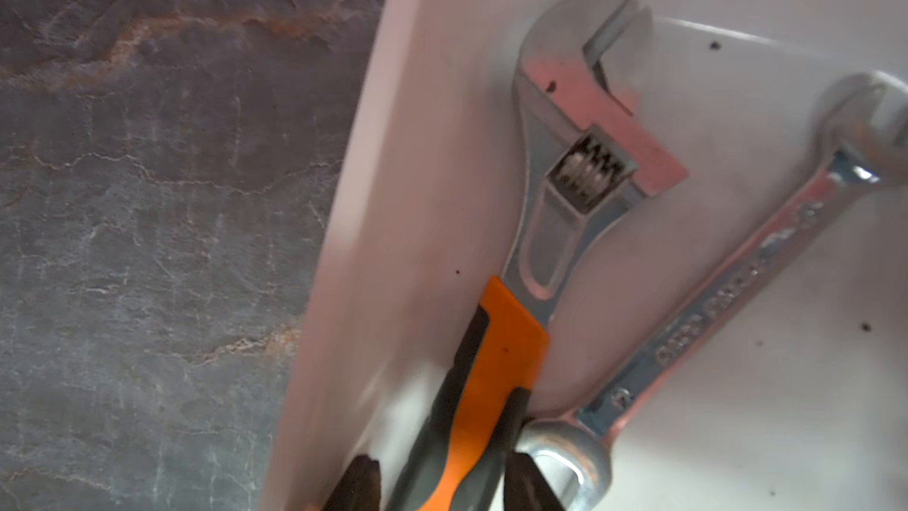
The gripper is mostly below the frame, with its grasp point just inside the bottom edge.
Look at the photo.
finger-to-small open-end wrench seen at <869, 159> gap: 138 millimetres
